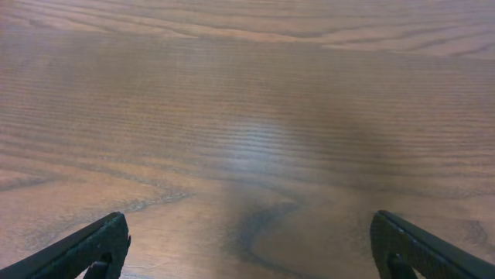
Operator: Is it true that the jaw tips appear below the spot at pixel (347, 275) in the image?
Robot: No
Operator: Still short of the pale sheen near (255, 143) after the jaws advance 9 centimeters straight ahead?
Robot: Yes
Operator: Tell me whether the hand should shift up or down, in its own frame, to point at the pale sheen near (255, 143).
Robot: Down
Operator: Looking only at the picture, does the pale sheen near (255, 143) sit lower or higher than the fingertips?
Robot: Higher
